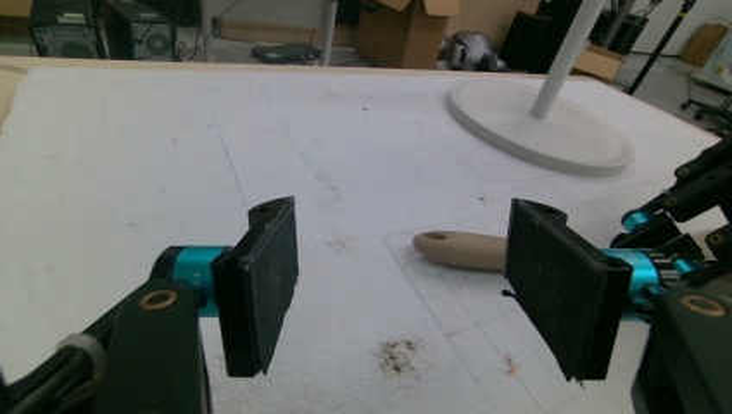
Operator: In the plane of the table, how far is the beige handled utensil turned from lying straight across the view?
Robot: 8 degrees
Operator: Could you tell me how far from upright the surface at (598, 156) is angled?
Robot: 89 degrees
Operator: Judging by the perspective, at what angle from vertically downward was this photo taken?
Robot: 53 degrees
